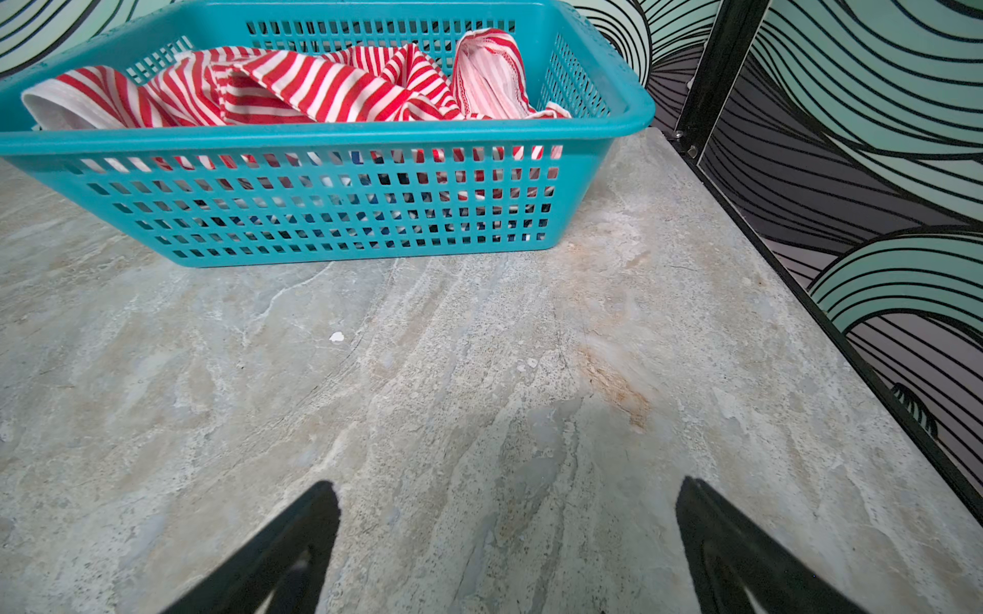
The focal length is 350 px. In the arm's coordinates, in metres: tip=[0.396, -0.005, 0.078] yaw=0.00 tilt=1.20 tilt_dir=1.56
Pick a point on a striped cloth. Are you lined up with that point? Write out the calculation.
Striped cloth: pixel (223, 86)
Going straight down, the gripper lands at: (493, 548)
Offset right in the picture ≈ -0.182 m
Offset up in the picture ≈ 0.222 m
Picture right, in the arm's axes = (cos(yaw), sin(yaw)) = (cos(0.00), sin(0.00)) = (1.000, 0.000)
Picture up, in the arm's axes = (-sin(yaw), cos(yaw)) = (0.000, 1.000)
Move = offset right · picture right + offset up · picture up = -0.182 · (1.000, 0.000) + 0.222 · (0.000, 1.000) = (-0.182, 0.222) m
Target = tip + move = (0.396, -0.005) + (-0.182, 0.222) = (0.214, 0.217) m
Distance to move = √((-0.182)² + 0.222²) = 0.287 m
Lined up (within 0.02 m)? 0.287 ≥ 0.02, so no
